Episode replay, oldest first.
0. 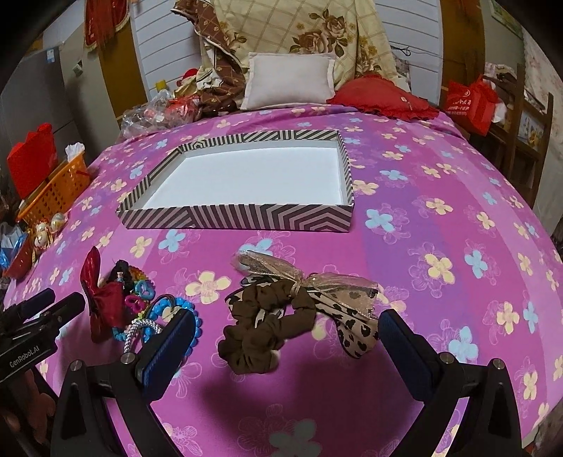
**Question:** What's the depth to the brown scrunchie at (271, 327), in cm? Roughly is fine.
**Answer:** around 15 cm

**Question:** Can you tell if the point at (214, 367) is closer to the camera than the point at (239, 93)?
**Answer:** yes

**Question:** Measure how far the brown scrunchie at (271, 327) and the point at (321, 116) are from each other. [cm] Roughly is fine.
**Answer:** around 60 cm

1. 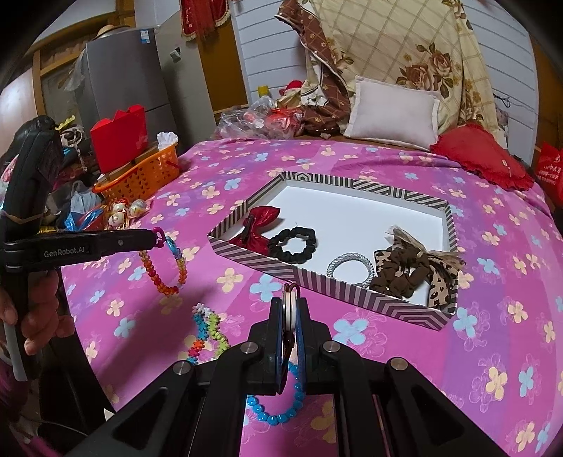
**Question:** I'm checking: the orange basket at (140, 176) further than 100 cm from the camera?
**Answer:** no

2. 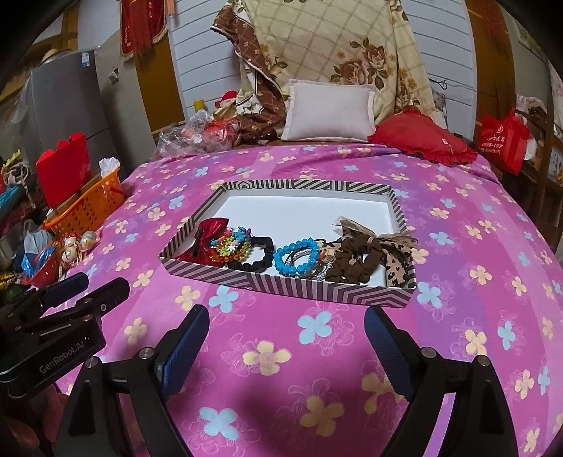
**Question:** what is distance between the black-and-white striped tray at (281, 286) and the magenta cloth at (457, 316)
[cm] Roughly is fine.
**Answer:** around 22 cm

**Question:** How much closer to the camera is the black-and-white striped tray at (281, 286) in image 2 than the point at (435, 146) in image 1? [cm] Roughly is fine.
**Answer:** 37 cm

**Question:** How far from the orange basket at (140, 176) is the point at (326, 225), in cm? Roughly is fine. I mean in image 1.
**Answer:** around 57 cm

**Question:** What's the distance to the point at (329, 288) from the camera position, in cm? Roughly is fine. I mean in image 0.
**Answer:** around 15 cm

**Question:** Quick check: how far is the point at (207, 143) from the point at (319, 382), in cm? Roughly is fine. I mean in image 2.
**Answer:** around 101 cm

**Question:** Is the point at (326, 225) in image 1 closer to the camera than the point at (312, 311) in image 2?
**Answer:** no

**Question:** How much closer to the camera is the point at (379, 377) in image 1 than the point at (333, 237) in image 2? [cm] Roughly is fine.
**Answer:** 25 cm

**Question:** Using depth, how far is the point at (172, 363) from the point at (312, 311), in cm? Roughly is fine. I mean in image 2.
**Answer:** around 18 cm

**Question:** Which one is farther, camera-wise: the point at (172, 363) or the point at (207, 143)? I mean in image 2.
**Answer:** the point at (207, 143)

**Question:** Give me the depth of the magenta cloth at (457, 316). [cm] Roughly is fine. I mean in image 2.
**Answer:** around 19 cm

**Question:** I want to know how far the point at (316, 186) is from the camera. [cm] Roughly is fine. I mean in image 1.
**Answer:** around 41 cm

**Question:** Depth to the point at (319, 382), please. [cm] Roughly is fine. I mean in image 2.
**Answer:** around 17 cm

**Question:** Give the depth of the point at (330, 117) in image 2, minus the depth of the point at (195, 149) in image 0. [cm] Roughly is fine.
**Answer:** 39 cm

